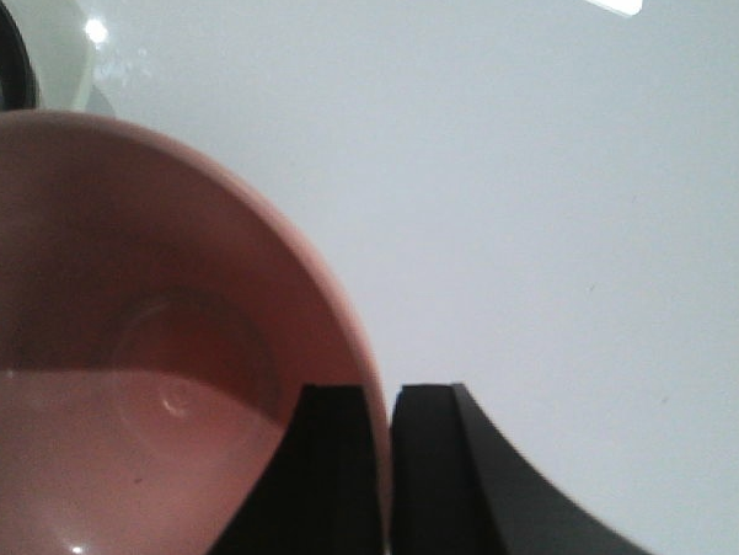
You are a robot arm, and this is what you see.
Question: how much further is the spot at x=32, y=540 than the spot at x=26, y=118 from the cam
[cm] A rough figure will do. Say it as you would aloud.
Answer: Three centimetres.

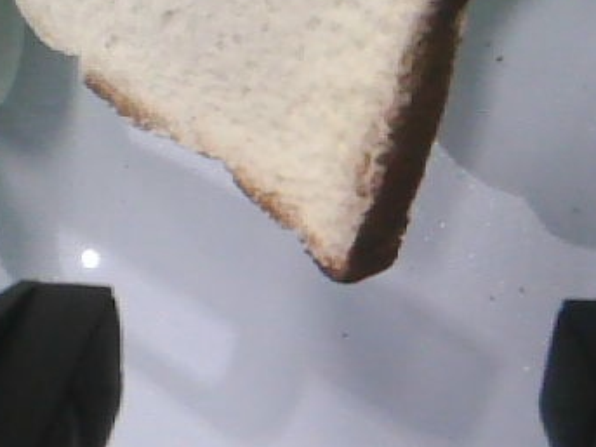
Question: how much further is the spot at x=419, y=220 than the spot at x=572, y=112 from the cam
[cm] A rough figure will do. Say it as you would aloud.
Answer: Three centimetres.

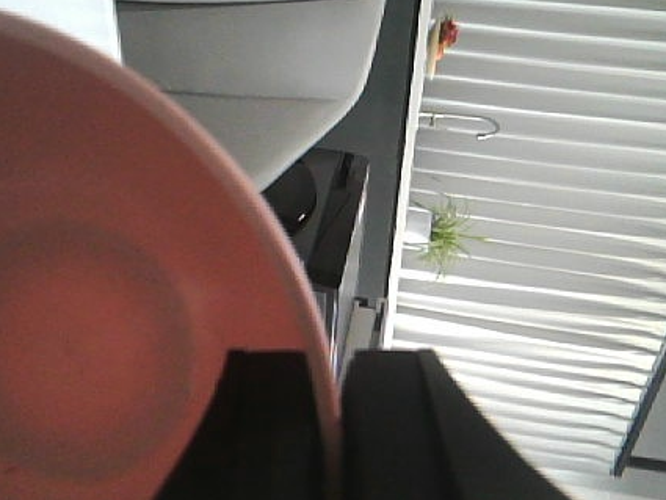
Question: how much further is the spot at x=311, y=115 than the spot at x=171, y=362 from the cam
[cm] A rough figure will do. Say it as you would aloud.
Answer: Ninety-two centimetres.

